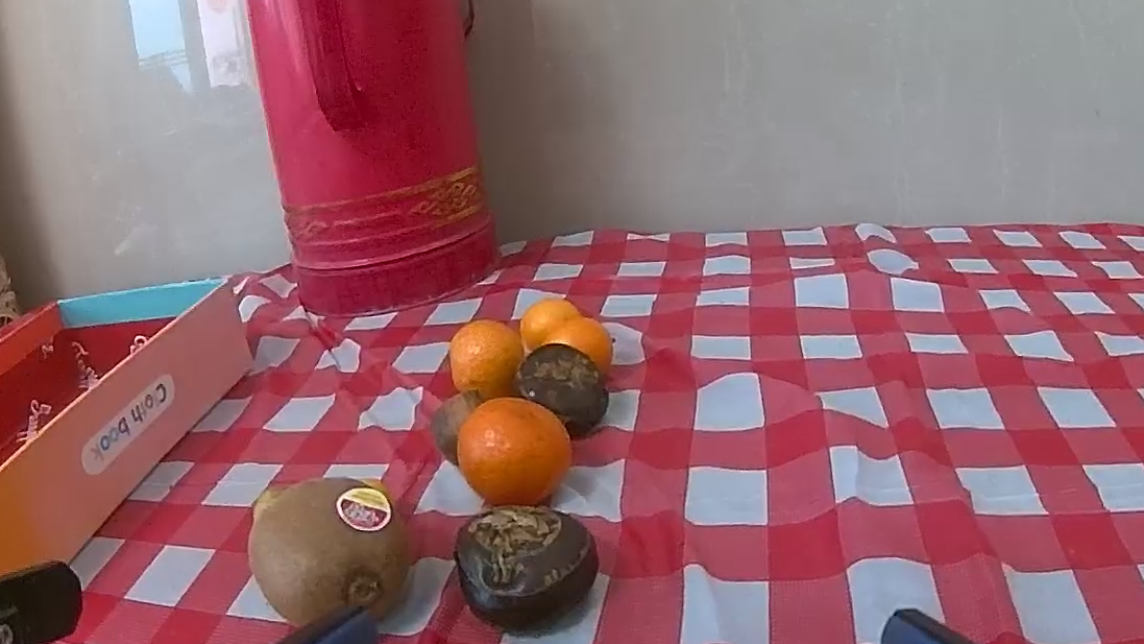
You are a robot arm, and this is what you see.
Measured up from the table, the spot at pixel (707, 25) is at 0.148 m.
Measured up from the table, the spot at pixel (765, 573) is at 0.000 m.
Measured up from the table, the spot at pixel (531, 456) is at 0.023 m.
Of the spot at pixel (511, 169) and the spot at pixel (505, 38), the spot at pixel (511, 169) is lower.
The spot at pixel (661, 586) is 0.000 m above the table.
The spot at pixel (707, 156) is 0.050 m above the table.
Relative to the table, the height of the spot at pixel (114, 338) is 0.030 m.
